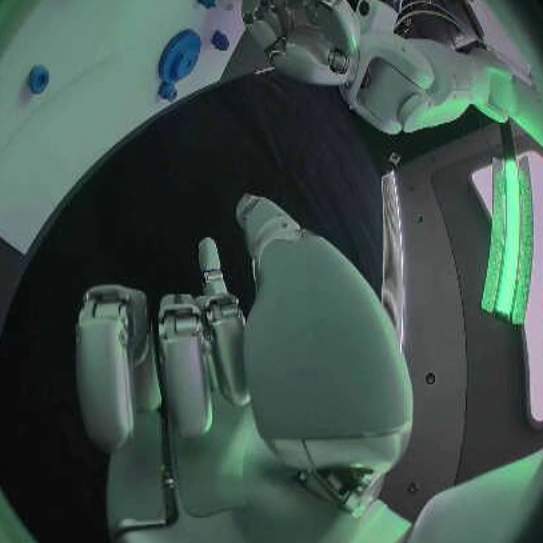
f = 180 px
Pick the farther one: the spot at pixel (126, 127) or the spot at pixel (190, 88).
The spot at pixel (190, 88).

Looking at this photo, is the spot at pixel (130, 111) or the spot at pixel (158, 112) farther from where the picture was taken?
The spot at pixel (158, 112).

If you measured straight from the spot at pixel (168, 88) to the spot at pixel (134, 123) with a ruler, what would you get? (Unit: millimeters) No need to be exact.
58 mm.

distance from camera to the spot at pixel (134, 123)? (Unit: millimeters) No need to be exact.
162 mm.

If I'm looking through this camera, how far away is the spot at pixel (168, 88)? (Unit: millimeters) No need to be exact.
162 mm.

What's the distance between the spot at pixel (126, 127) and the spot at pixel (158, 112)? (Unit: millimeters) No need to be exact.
59 mm.

